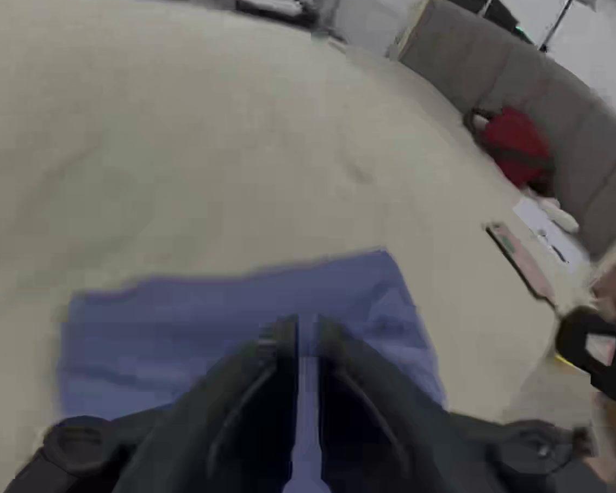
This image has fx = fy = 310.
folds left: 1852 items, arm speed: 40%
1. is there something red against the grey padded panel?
Yes, a red item with dark parts is there.
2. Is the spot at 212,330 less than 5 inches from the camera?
no
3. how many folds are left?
1852 items
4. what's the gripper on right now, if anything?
at the blue cloth, grip unclear
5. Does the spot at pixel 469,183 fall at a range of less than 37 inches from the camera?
yes
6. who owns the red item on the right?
can't tell from the photo
